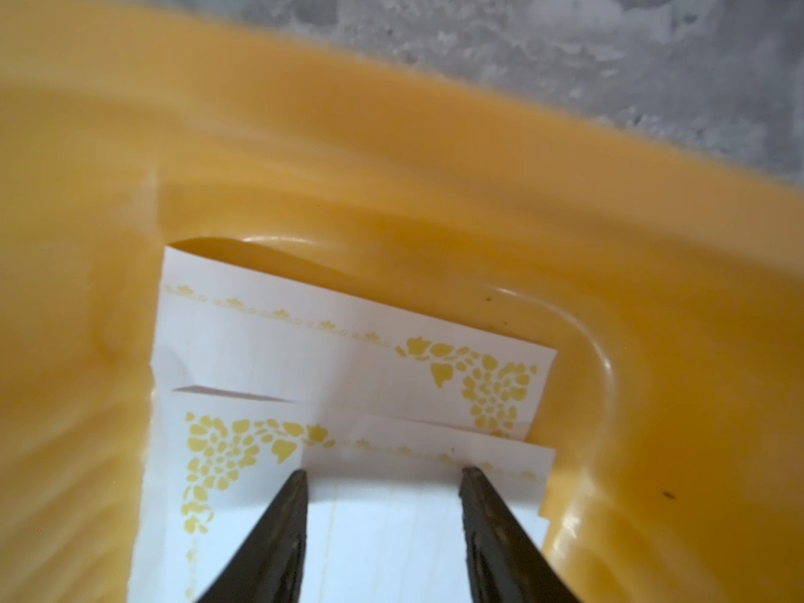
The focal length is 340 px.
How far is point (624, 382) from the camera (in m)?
0.089
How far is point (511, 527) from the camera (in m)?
0.070
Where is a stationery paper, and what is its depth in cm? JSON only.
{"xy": [259, 333], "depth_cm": 8.5}
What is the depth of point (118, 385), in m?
0.084
